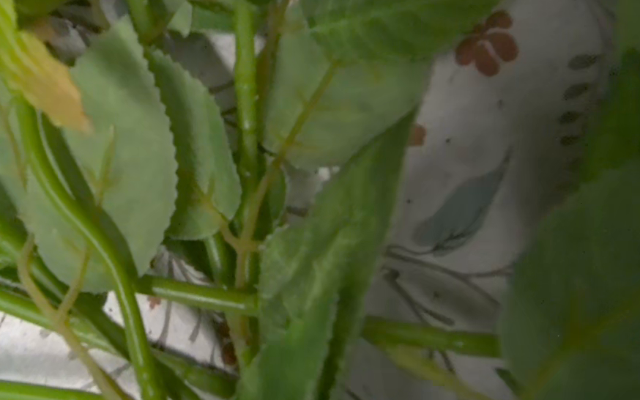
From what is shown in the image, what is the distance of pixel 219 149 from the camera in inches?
4.44

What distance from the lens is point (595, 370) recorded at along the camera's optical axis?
0.093 meters

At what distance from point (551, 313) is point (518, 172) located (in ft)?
0.188

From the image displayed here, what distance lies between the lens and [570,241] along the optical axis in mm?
93

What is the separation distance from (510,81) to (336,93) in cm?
4.6

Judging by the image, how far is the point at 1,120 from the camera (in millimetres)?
109

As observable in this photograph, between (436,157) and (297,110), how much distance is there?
3.9 centimetres

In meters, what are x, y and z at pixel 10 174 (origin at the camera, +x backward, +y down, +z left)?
(-0.109, -0.006, 0.077)

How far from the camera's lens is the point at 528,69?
0.147m

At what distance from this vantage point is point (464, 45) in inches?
5.71

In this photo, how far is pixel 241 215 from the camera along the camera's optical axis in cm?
11.8

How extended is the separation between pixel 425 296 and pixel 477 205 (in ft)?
0.084

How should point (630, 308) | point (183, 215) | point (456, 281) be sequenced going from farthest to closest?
1. point (456, 281)
2. point (183, 215)
3. point (630, 308)

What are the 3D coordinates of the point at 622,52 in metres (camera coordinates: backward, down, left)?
(-0.116, -0.026, -0.055)

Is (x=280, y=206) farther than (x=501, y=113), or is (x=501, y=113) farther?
(x=501, y=113)

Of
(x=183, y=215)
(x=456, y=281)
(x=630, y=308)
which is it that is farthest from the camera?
(x=456, y=281)

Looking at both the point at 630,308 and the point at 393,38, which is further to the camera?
the point at 393,38

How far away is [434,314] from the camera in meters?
0.140

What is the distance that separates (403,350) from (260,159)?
6.0 centimetres

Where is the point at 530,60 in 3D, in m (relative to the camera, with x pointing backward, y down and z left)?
(-0.147, -0.032, -0.050)

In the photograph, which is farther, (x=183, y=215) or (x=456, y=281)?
(x=456, y=281)

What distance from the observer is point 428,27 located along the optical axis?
0.426 feet

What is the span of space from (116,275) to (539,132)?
0.368 ft
